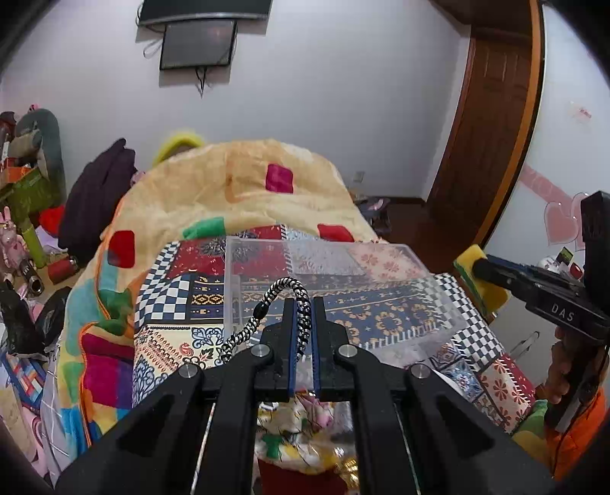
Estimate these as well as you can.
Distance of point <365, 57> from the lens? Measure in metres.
1.169 metres or so.

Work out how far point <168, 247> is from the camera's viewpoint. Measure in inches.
The depth is 16.1 inches.

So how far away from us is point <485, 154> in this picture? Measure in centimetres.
Estimated at 139.9 centimetres.

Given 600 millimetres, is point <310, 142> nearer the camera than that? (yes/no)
no

